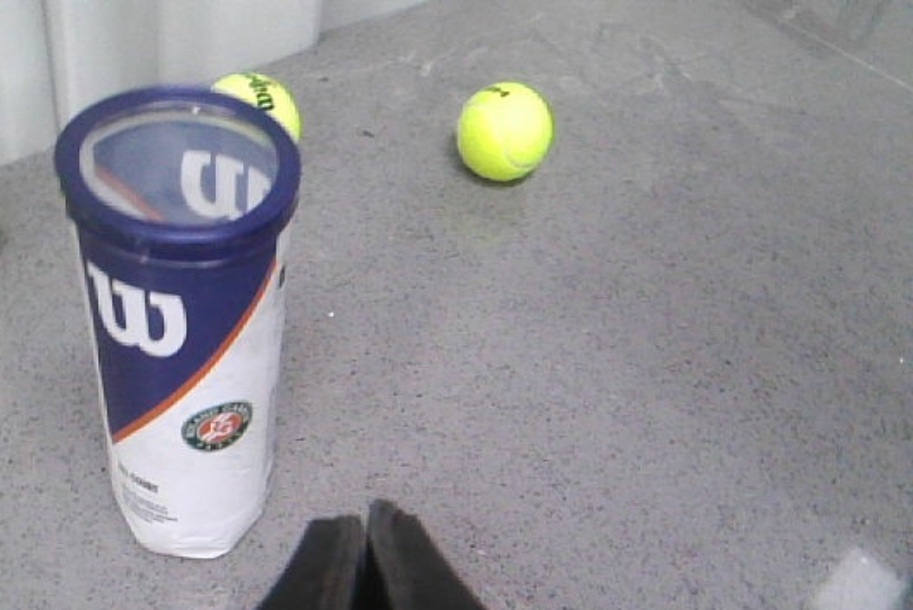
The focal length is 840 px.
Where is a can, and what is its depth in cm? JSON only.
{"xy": [178, 177], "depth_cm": 29.2}
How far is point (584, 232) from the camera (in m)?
0.608
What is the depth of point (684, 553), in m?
0.452
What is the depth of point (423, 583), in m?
0.098
